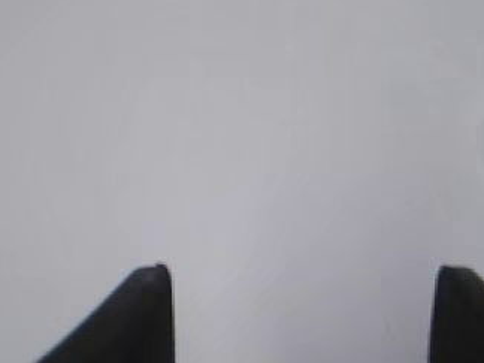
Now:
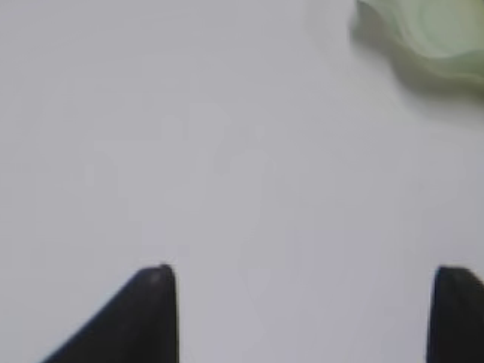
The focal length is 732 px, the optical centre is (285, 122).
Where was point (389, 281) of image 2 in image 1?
[332, 158]
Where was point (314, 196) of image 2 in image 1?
[232, 73]
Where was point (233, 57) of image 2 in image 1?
out of view
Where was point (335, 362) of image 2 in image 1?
[288, 267]
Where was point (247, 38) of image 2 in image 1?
out of view
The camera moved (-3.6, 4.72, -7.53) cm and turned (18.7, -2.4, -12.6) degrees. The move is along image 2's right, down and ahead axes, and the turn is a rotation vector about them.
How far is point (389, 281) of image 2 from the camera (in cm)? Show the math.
Same point in image 1: (332, 158)
Lens distortion: small
With the camera's turn undone = (332, 158) rotated by (-18.7, 2.4, 12.6) degrees = (330, 423)
Shift in y = 423 − 281 = 142 px
Pixels from centre = 423 − 122 = 301 px
Depth = (focal length × move down − pixels from centre × move ahead) ÷ shift = (732 × 4.72 − 301 × (-7.53)) ÷ 142 = (3455.04 − (-2266.53)) ÷ 142 = 5721.57 ÷ 142 = 40.3 cm
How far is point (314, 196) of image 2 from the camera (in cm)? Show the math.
Same point in image 1: (232, 73)
Lens distortion: small
With the camera's turn undone = (232, 73) rotated by (-18.7, 2.4, 12.6) degrees = (247, 307)
Shift in y = 307 − 196 = 111 px
Pixels from centre = 307 − 122 = 185 px
Depth = (focal length × move down − pixels from centre × move ahead) ÷ shift = (732 × 4.72 − 185 × (-7.53)) ÷ 111 = (3455.04 − (-1393.05)) ÷ 111 = 4848.09 ÷ 111 = 43.7 cm
